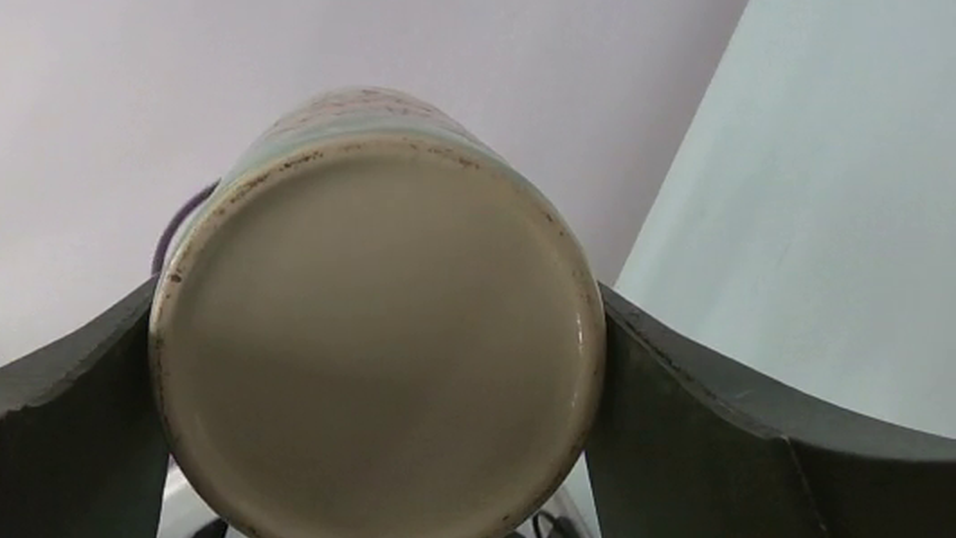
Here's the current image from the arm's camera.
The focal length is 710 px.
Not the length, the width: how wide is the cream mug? 74 mm
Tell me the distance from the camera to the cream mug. 110 mm
